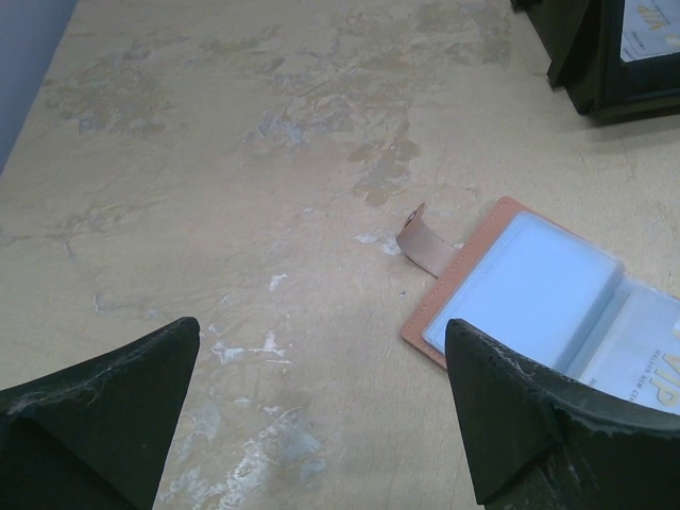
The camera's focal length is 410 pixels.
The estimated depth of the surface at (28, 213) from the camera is 0.29 m.
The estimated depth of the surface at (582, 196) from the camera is 0.25 m.
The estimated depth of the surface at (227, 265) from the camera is 0.25 m.
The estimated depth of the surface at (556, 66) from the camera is 0.28 m.
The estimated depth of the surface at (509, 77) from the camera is 0.30 m.
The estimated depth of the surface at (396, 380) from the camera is 0.21 m.
